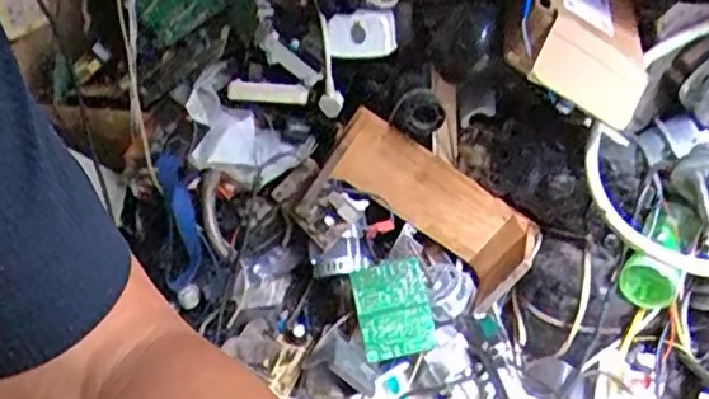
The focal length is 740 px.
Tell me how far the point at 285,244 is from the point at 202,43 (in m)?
0.308

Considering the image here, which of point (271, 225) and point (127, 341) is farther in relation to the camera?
point (271, 225)

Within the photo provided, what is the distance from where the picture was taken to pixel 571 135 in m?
0.937

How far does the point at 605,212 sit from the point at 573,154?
0.280 feet

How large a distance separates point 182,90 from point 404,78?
0.981 feet

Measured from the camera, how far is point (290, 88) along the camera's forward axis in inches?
37.96

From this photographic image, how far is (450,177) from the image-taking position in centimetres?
100.3

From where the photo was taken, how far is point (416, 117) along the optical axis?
99.4 centimetres

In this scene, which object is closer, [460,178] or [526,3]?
[526,3]

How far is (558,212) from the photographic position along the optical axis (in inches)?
39.28

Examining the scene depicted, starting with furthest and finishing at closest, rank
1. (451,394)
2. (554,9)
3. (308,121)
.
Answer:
(308,121)
(451,394)
(554,9)

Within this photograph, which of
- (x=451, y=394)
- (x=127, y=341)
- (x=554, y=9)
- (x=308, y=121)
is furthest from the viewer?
(x=308, y=121)

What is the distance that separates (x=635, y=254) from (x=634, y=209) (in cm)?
6.4

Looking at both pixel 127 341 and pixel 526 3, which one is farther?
pixel 526 3

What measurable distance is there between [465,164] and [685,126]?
28.1cm

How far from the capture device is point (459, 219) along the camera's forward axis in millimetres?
1009

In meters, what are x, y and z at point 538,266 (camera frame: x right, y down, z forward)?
(0.241, 0.088, 0.967)

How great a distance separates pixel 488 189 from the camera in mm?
1007

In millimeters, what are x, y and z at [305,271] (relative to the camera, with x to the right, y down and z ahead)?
(-70, 103, 1057)

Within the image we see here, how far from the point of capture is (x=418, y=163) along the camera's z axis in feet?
3.285

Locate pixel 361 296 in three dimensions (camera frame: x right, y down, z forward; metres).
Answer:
(0.009, 0.126, 0.955)

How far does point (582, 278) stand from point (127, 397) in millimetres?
761

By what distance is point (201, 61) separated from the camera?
100.5cm
